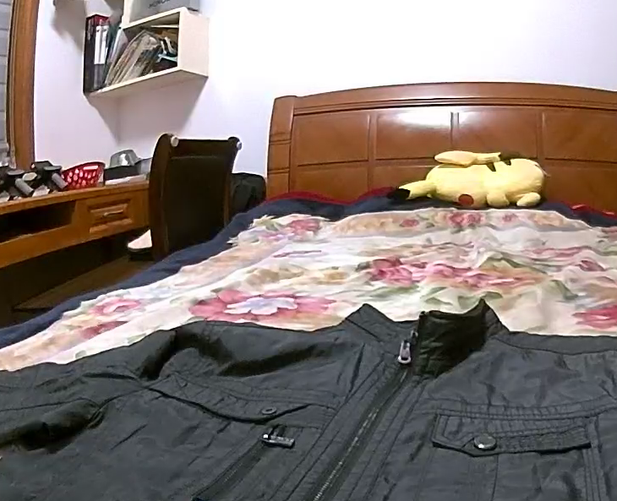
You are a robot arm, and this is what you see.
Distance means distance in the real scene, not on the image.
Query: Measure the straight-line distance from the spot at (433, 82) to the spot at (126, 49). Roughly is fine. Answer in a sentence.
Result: The distance is about 1.2 meters.
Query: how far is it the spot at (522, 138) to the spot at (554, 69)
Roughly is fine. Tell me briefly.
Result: About 0.3 meters, straight-line.
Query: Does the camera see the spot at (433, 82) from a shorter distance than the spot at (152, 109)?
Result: Yes.
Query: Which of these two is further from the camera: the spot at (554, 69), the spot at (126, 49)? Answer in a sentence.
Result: It would be the spot at (126, 49).
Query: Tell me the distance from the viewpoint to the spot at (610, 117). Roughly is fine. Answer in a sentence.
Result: It's roughly 1.5 meters from the lens.
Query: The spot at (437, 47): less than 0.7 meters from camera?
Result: No.
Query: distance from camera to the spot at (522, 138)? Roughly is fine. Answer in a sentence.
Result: I'd say 1.6 meters.
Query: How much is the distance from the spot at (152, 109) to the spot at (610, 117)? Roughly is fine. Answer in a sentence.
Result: They're about 1.7 meters apart.
